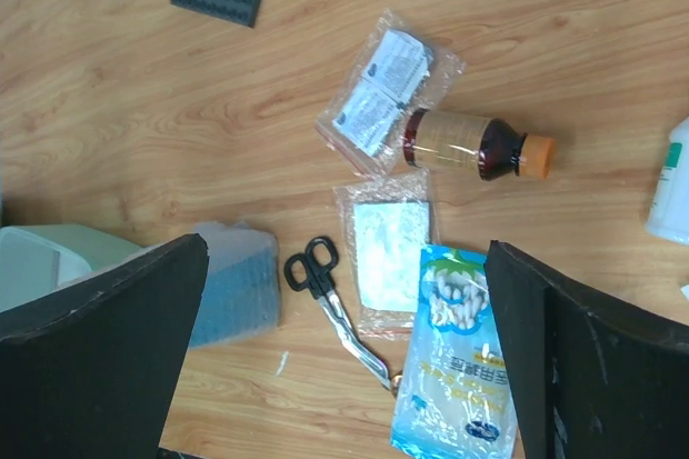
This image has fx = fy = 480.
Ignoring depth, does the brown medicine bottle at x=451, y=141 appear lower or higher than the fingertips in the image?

higher

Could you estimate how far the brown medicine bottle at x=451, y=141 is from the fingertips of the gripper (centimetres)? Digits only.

19.7

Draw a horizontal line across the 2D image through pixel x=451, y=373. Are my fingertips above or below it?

above

